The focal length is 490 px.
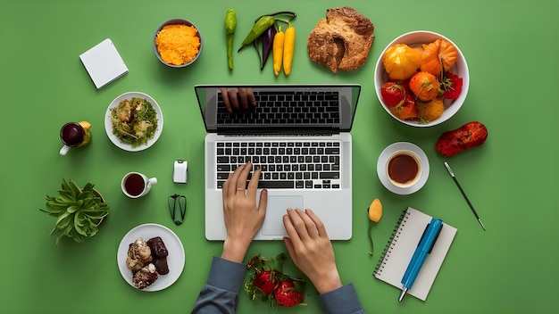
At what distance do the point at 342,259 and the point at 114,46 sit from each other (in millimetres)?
897

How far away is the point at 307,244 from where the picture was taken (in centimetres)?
132

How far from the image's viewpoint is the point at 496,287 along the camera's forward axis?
1.38m

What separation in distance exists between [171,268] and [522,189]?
1.02 m

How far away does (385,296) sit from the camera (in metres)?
1.37

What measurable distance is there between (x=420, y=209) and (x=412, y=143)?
0.19m

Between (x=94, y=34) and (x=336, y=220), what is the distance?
89cm

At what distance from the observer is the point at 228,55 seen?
4.63 feet

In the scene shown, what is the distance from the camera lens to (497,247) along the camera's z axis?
139 centimetres

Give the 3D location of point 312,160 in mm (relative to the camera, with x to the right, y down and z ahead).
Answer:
(92, 9, 1354)

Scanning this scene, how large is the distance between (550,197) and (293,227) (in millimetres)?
741

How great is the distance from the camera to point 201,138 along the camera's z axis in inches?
55.4

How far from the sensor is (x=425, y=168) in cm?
135

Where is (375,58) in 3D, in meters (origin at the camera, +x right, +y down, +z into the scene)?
(0.28, -0.28, 1.41)

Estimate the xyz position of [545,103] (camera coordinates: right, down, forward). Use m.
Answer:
(0.76, -0.15, 1.41)

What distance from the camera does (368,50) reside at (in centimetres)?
139

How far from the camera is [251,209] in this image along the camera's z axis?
1332 mm

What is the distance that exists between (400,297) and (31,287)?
3.42 ft
